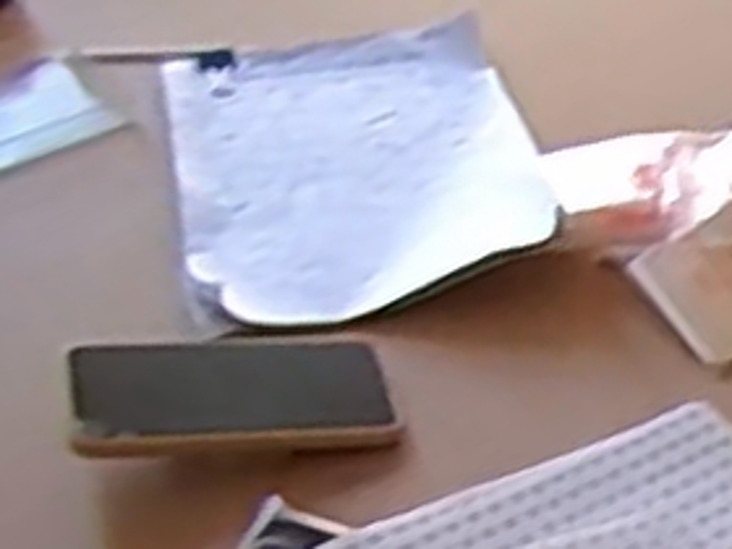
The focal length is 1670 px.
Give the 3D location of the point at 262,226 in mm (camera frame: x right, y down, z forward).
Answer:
(-58, -27, 964)

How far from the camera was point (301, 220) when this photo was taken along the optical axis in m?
0.976

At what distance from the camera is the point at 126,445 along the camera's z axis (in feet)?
2.578

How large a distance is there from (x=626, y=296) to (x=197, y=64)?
36.1 cm

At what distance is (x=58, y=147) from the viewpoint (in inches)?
40.80

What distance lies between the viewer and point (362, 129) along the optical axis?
3.393 feet

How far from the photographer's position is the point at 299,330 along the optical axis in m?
0.873

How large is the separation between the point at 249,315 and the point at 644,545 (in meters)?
0.252

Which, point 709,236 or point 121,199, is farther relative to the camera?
point 121,199

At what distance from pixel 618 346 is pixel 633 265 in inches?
1.82

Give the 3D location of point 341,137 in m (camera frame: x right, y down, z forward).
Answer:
(-0.015, -0.083, 1.028)

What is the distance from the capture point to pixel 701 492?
767 millimetres

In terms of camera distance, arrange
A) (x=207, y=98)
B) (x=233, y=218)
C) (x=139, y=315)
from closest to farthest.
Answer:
(x=139, y=315)
(x=233, y=218)
(x=207, y=98)

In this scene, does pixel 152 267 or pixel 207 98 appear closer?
pixel 152 267

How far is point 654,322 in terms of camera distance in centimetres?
87.2

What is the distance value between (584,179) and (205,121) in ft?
0.855

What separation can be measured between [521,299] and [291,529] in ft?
0.670

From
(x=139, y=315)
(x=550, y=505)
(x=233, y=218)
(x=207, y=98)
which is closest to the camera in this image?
(x=550, y=505)

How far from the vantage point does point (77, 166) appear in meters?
1.026

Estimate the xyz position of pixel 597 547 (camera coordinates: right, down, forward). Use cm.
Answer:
(10.3, 12.2, 73.7)

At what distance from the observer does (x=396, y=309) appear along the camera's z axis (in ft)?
2.916

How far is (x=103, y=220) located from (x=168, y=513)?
0.259m
